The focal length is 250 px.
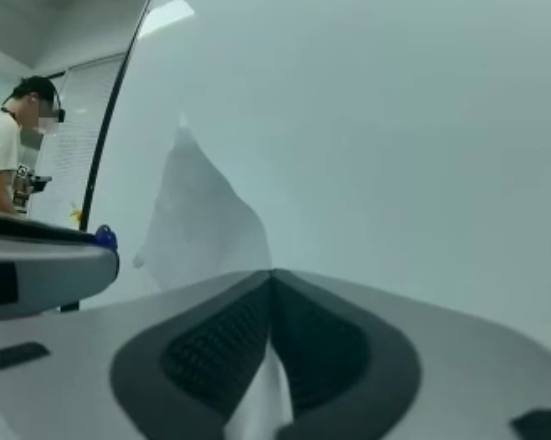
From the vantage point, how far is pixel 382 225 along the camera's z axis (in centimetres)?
21.0

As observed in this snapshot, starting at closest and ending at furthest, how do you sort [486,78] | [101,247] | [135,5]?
1. [101,247]
2. [486,78]
3. [135,5]

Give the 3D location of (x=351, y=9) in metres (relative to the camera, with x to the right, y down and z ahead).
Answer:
(0.091, -0.234, 0.216)

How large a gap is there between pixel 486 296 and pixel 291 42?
31.7 cm

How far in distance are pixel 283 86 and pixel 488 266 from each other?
0.846ft

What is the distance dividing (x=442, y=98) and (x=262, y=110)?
0.181m

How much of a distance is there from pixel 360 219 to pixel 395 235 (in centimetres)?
3.3

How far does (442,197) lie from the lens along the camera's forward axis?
19.4 cm

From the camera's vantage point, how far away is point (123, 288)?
0.305m

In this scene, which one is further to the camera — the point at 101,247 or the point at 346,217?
the point at 346,217

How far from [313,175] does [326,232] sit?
0.053 m

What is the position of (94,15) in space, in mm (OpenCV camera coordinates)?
(-1835, -1875, 1625)

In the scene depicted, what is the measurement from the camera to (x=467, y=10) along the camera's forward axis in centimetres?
17.2

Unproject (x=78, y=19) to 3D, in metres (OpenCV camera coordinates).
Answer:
(-2.170, -1.976, 1.709)

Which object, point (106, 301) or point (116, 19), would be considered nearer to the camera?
point (106, 301)

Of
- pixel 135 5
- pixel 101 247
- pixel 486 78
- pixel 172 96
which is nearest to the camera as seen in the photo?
pixel 101 247

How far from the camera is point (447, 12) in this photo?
180mm

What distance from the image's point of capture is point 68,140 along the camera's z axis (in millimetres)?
1638

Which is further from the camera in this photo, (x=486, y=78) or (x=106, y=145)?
(x=106, y=145)

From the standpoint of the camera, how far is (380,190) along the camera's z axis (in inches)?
8.30

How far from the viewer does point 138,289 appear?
0.291 m

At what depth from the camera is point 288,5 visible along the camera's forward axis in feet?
0.793

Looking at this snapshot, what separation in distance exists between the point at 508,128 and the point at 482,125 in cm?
2.5
